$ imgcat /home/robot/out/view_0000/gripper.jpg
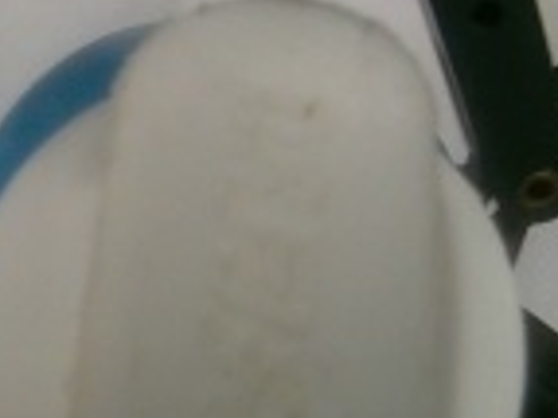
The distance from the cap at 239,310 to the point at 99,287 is 1.1 cm.
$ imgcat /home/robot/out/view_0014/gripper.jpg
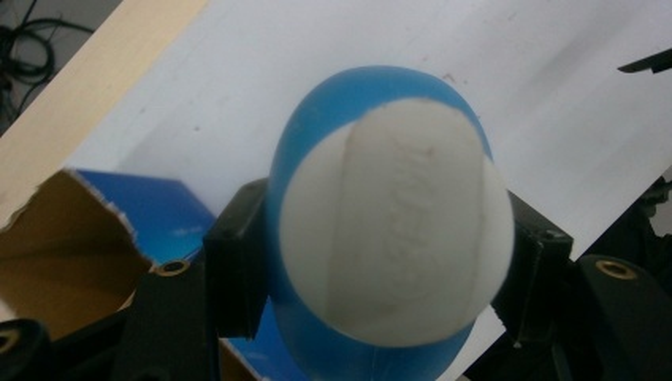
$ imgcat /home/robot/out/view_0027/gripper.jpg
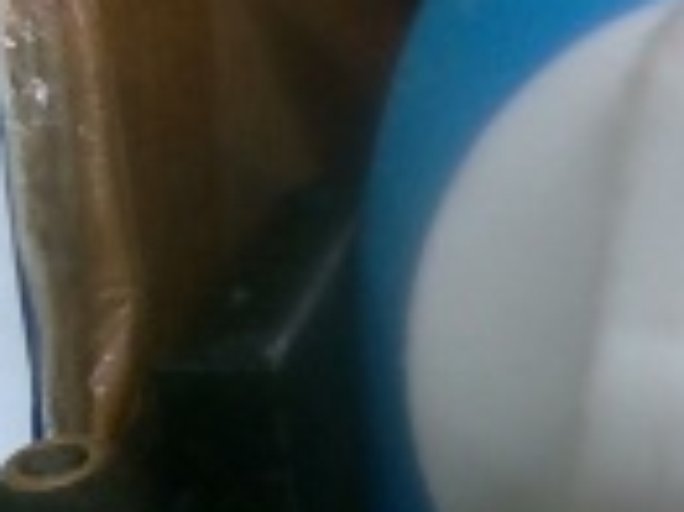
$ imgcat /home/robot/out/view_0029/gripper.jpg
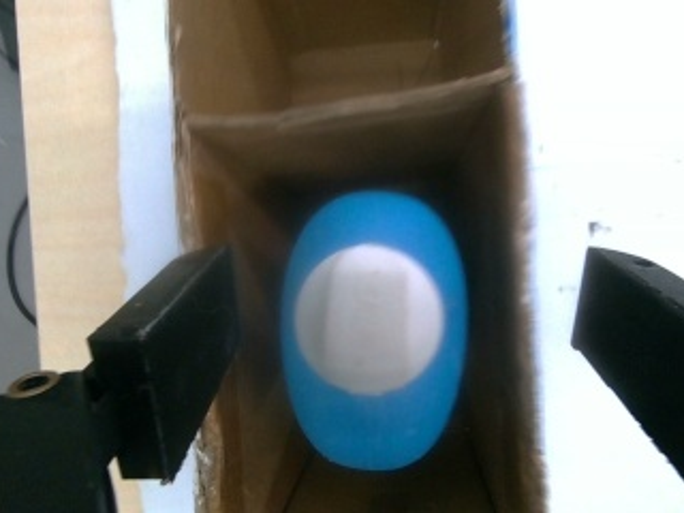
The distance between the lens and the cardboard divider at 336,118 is 14.4 cm.
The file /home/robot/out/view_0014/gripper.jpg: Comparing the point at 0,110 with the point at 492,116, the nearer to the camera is the point at 492,116.
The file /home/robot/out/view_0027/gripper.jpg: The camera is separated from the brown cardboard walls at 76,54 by 8.8 cm.
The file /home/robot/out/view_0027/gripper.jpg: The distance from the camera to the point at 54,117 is 8.8 cm.
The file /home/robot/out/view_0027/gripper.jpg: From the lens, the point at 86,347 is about 7.6 cm away.
